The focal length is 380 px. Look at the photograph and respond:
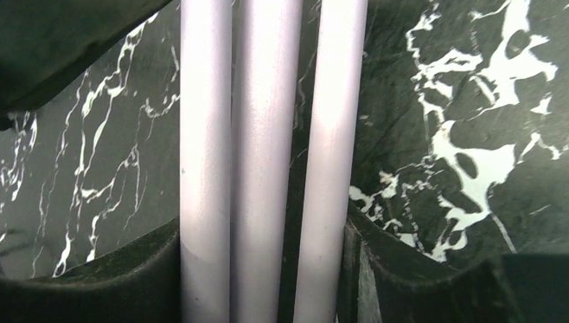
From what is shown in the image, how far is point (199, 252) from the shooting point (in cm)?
9.8

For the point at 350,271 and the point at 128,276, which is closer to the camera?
the point at 128,276

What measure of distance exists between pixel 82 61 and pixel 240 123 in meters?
0.070

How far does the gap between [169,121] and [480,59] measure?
6.45 inches

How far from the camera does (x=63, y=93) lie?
29.9cm

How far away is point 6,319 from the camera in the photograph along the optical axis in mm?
49

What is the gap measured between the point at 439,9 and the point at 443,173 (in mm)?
61

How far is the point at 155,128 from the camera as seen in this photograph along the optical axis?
22.7cm

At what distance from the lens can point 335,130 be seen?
105 mm

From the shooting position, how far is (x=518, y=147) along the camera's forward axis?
119 mm

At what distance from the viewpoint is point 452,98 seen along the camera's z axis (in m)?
0.131

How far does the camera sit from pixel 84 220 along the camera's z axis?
26.6 centimetres

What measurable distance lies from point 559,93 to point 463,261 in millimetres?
62

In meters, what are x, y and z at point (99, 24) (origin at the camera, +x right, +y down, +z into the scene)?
(-0.063, -0.046, 0.128)

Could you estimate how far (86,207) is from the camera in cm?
26.5

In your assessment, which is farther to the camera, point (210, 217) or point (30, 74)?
point (30, 74)

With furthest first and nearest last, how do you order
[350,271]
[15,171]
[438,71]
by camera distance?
1. [15,171]
2. [438,71]
3. [350,271]

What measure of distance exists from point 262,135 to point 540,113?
0.291 feet

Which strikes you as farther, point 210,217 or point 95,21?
point 95,21

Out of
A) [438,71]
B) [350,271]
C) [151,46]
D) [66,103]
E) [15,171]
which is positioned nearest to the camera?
[350,271]

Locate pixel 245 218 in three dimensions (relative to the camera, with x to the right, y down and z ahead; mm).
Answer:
(-11, 16, 106)

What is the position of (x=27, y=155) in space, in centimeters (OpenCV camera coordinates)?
(-22.3, -0.5, 32.8)

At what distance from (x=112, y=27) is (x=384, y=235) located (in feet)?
0.367
